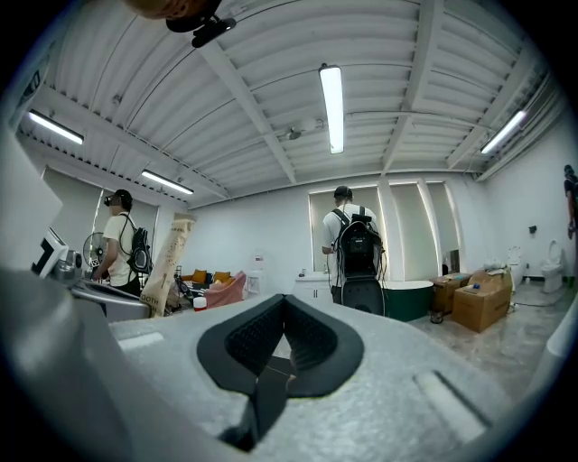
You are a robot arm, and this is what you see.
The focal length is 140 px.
The distance from the camera to the spot at (198, 281) is 3.17 metres.
Of the spot at (376, 202) and the spot at (339, 105), the shallower in depth is the spot at (339, 105).
Looking at the spot at (202, 225) and the spot at (191, 309), the one further back is the spot at (202, 225).
